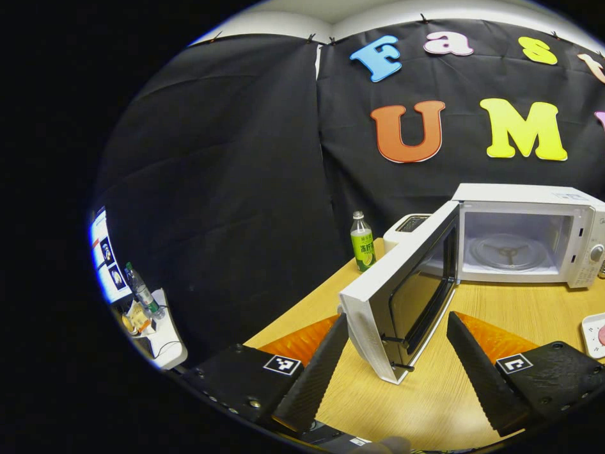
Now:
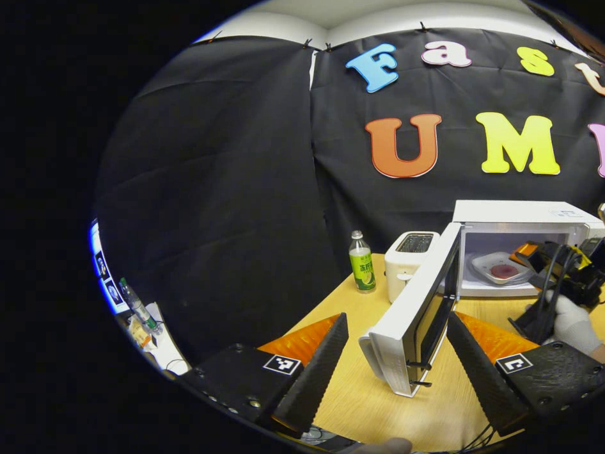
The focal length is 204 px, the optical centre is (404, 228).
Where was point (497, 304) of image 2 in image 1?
[499, 291]
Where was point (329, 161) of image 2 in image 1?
[335, 148]
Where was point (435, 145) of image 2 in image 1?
[440, 130]
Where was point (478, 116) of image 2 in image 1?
[482, 102]
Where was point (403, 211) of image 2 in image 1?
[409, 196]
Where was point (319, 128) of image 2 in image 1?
[326, 117]
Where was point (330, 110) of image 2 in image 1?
[336, 99]
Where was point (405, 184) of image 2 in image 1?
[411, 169]
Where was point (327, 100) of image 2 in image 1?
[333, 90]
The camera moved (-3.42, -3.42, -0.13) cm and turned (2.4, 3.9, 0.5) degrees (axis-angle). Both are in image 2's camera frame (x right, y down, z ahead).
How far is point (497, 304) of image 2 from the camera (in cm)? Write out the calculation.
In image 1: (499, 291)
Lens distortion: too large to triangulate
Depth ≈ 45.9 cm
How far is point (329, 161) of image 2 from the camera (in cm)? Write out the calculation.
In image 1: (335, 148)
Lens distortion: too large to triangulate
Depth ≈ 77.5 cm
